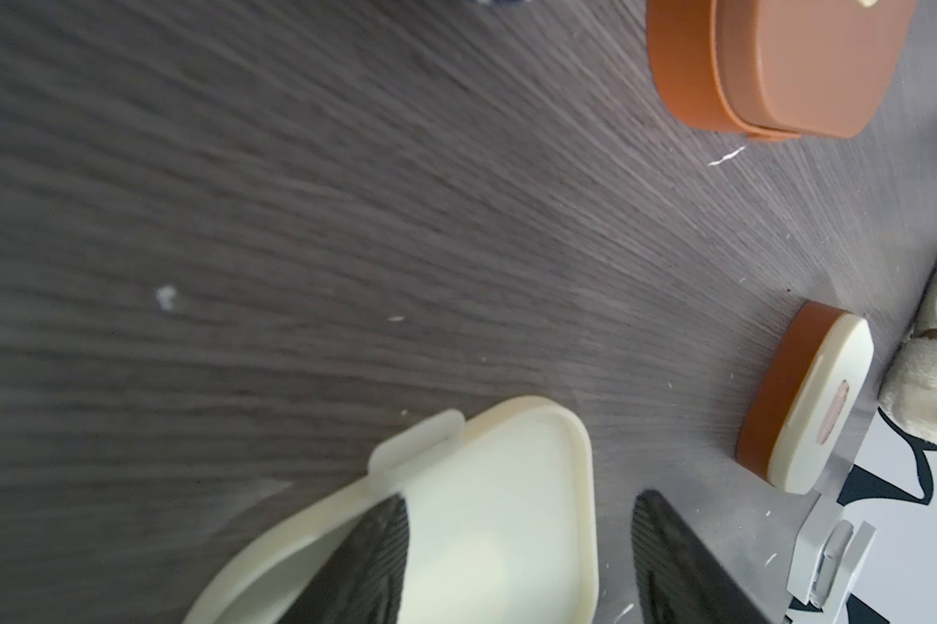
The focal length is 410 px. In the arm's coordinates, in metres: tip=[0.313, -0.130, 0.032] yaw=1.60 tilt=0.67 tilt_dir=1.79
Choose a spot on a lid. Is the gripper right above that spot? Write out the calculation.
Lid: pixel (490, 477)
Going straight down, the gripper lands at: (468, 470)
Gap right in the image ≈ 0.007 m
Gap up in the image ≈ -0.007 m
Image right, in the arm's axes = (cos(yaw), sin(yaw)) = (cos(1.60), sin(1.60)) = (-0.029, 1.000)
Image up, in the arm's axes = (-sin(yaw), cos(yaw)) = (-1.000, -0.029)
Move = gap right × image right + gap up × image up = 0.007 × (-0.029, 1.000) + (-0.007) × (-1.000, -0.029) = (0.007, 0.007) m
Target = tip + move = (0.313, -0.130) + (0.007, 0.007) = (0.320, -0.123) m
Distance to move = √(0.007² + 0.007²) = 0.010 m
Lined up (within 0.02 m)? 0.010 < 0.02, so yes
